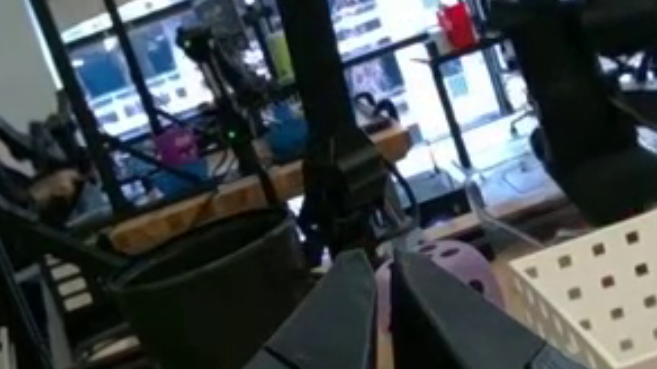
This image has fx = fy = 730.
Input: Out of the point at column 163, row 340 and the point at column 466, row 100, which one is the farther away?
Output: The point at column 466, row 100
Input: How far apart, point to point, are the point at column 7, row 28 and the point at column 248, row 340?
Output: 130.1 inches
Input: How far does the camera sit from the point at column 286, row 181?
Output: 62.4 inches
Input: Judge whether the point at column 561, row 298 lies more than 30 inches away from the camera.
Output: No
Input: What depth does the camera see the point at column 248, row 340 at?
Output: 24.0 inches
Input: the point at column 579, row 289 or the point at column 7, row 28 nearer to camera
Output: The point at column 579, row 289
Input: Can you estimate how far the point at column 579, row 289 is from the point at column 466, row 100?
Output: 144.1 inches
